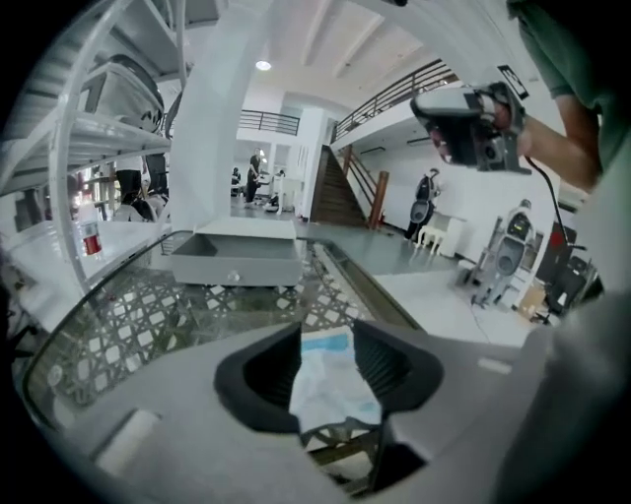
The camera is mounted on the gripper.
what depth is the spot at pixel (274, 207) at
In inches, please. Its depth is about 116.5 inches.
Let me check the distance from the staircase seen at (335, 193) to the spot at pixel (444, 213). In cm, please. Around 240.3 centimeters.
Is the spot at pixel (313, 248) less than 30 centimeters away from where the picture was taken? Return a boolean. False
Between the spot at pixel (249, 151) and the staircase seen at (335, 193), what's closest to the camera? The staircase seen at (335, 193).
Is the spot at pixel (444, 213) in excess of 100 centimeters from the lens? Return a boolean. True
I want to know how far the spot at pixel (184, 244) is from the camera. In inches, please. Roughly 9.3 inches.
